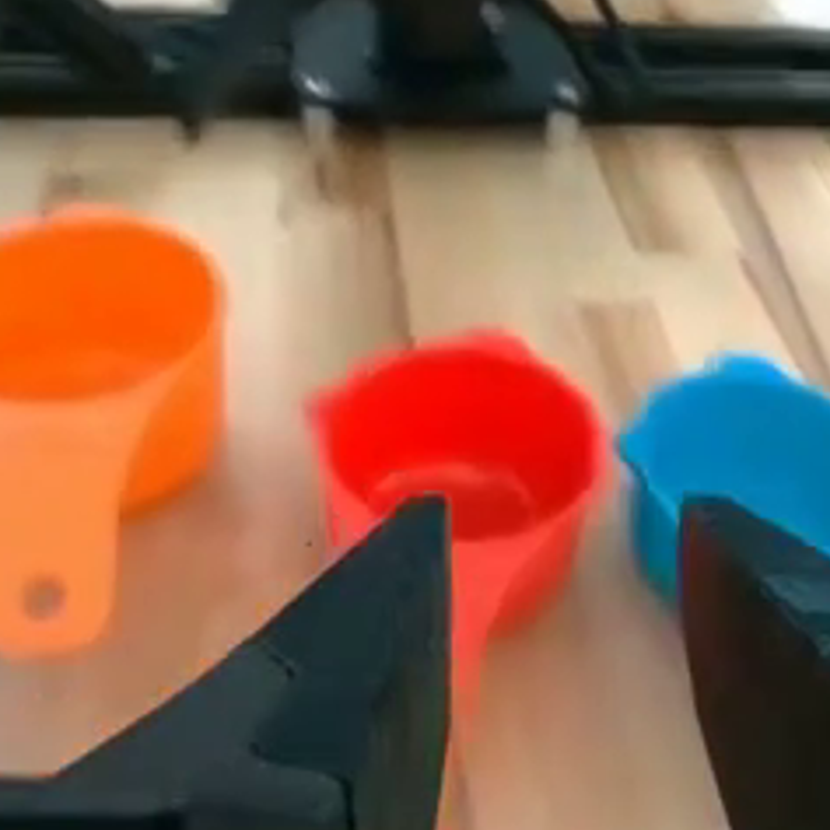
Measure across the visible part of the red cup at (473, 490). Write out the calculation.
Actual size ≈ 7.9 cm
Opposite edges: (364, 365), (558, 586)
Apparent size = √((558 - 364)² + (586 - 365)²) = 294 px
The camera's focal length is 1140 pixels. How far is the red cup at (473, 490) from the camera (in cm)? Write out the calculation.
Depth = focal length · actual size / apparent size = 1140 · 7.9 / 294 = 30.6 cm
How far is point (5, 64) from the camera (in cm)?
48.0
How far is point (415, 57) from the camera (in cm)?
49.7
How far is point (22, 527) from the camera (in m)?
0.260
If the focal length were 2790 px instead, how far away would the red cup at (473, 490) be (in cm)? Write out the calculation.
Depth = focal length · actual size / apparent size = 2790 · 7.9 / 294 = 75.0 cm
